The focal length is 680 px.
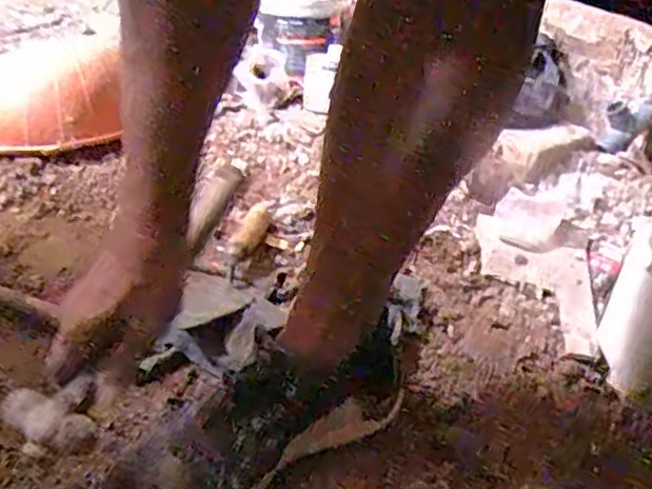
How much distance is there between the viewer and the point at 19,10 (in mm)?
1908

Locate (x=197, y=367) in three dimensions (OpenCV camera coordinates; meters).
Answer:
(-0.131, 0.125, 0.687)

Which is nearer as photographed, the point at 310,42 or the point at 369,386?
the point at 369,386

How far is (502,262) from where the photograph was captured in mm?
867

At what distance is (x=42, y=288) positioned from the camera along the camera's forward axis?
81.5cm

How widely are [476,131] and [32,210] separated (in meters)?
0.68

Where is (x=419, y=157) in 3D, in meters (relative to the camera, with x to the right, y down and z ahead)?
(0.074, -0.068, 0.532)

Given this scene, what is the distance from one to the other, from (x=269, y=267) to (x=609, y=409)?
0.42 meters

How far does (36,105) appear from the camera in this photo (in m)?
1.04

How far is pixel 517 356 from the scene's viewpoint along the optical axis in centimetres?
73.2

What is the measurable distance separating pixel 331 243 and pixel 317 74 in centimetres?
73.8

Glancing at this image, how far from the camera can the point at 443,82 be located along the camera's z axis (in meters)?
0.52

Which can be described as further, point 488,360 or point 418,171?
point 488,360

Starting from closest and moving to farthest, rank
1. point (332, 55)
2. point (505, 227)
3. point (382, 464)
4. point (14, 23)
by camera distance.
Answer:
1. point (382, 464)
2. point (505, 227)
3. point (332, 55)
4. point (14, 23)

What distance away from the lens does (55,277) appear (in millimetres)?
836

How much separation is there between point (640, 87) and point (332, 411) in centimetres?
78.8

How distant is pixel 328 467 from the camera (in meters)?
0.58

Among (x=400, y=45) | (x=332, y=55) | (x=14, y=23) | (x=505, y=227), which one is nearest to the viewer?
(x=400, y=45)

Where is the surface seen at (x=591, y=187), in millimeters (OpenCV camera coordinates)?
(383, -83, 977)

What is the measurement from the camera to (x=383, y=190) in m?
0.54

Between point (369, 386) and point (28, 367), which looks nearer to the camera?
point (369, 386)

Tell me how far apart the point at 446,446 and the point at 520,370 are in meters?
0.14

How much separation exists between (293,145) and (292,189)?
12.5 centimetres
